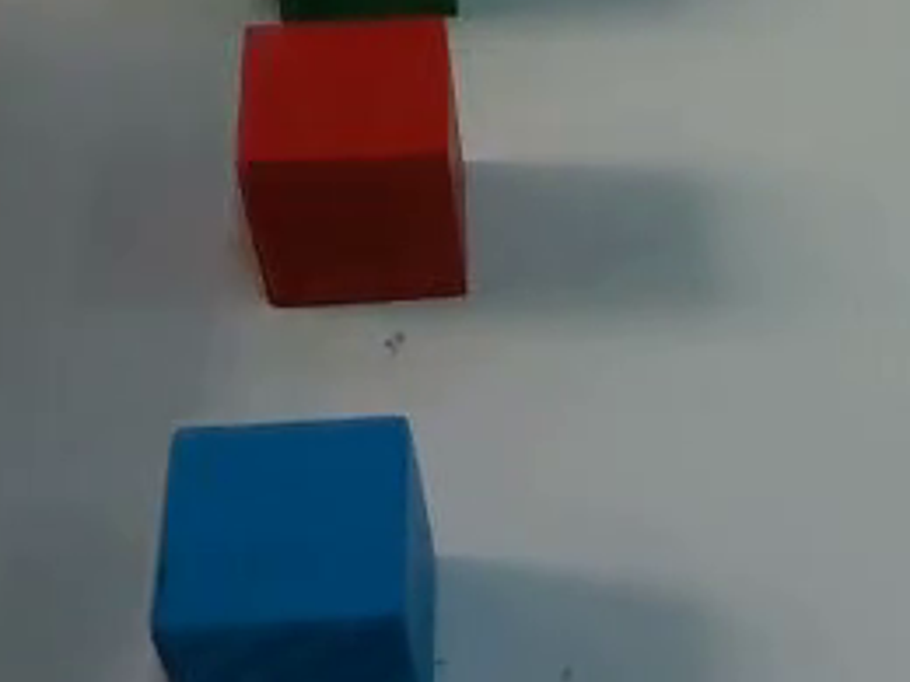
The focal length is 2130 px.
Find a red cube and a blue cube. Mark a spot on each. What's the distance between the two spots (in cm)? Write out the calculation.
Red cube: at (348, 138), depth ≈ 49.9 cm
Blue cube: at (295, 606), depth ≈ 41.4 cm
Difference in the image plane ≈ 10.1 cm
Depth difference = 49.9 - 41.4 = 8.5 cm
Straight-line distance = √(difference in the image plane² + depth difference²) = √(10.1² + 8.5²) = 13.2 cm
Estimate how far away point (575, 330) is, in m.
0.531
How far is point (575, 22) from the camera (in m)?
0.610
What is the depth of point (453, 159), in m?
0.507
